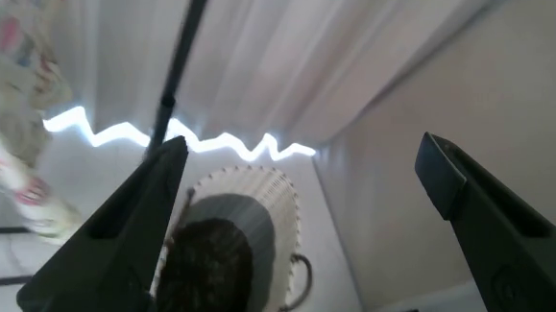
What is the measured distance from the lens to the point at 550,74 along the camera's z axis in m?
0.920

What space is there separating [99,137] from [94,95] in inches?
6.70

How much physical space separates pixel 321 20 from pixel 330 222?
0.960m

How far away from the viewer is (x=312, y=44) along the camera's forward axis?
3.648 ft

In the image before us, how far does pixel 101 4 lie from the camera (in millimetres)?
856

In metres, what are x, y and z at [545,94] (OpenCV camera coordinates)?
(0.816, -0.187, 0.924)

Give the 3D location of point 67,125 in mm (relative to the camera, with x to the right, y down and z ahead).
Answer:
(-794, -116, 1165)

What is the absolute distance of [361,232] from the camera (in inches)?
56.67

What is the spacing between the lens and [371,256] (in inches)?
54.53

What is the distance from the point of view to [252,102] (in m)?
1.320

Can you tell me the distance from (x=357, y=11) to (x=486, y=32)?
476 millimetres

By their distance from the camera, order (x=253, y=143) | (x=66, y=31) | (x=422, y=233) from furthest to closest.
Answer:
(x=253, y=143) > (x=422, y=233) > (x=66, y=31)

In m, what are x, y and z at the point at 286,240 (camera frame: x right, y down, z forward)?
(0.026, 0.238, 0.882)

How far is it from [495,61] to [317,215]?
3.163 feet

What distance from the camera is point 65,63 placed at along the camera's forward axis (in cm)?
100.4

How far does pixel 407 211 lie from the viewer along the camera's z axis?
1.262m

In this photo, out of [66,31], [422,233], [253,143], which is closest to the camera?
[66,31]

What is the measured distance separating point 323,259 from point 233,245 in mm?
502

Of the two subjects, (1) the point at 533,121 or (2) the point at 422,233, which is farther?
(2) the point at 422,233

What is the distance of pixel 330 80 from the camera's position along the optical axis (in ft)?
4.202

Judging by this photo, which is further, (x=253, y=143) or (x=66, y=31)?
(x=253, y=143)

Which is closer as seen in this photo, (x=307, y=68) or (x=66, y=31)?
(x=66, y=31)

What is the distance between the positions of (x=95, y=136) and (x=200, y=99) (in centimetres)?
42.4
